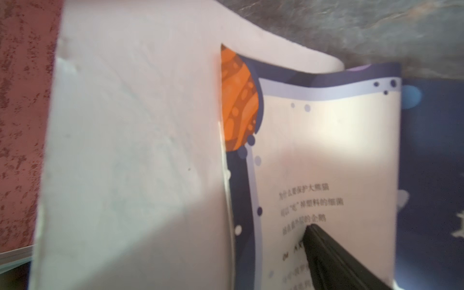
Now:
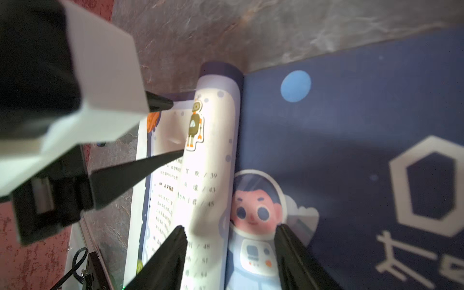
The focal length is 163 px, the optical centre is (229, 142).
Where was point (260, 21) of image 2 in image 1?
[443, 19]
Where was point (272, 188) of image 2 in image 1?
moved
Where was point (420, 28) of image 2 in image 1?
out of view
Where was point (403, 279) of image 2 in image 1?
out of view
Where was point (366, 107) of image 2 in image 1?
out of view
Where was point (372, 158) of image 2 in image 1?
out of view
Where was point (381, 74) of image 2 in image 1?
out of view
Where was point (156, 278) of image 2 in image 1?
on the gripper
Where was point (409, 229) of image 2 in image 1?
out of view
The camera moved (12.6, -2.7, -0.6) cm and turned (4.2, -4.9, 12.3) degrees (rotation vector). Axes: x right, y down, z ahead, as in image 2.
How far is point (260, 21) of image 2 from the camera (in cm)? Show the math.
Same point in image 1: (443, 19)
Lens distortion: small, but non-square pixels can throw off triangulation
Depth by eye ≈ 12.2 cm
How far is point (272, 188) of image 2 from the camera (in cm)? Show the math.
Same point in image 1: it moved, so can't triangulate
Depth by eye ≈ 10.6 cm
